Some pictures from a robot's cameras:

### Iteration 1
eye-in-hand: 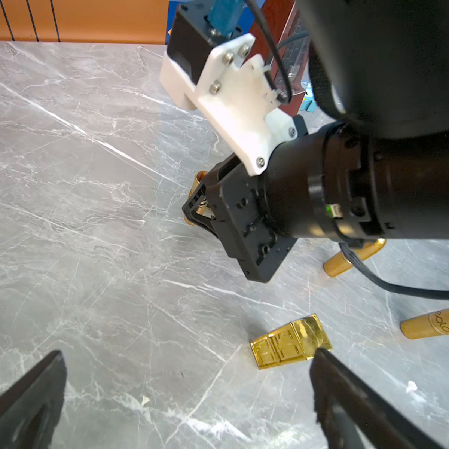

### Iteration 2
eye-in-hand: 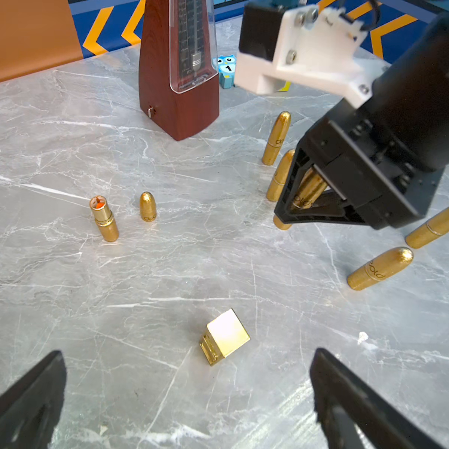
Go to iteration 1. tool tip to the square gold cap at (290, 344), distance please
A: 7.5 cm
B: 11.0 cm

B

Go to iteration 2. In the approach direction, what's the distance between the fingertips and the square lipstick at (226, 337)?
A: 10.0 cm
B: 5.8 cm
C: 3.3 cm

B

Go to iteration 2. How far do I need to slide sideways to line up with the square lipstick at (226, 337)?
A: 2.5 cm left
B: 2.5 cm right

B

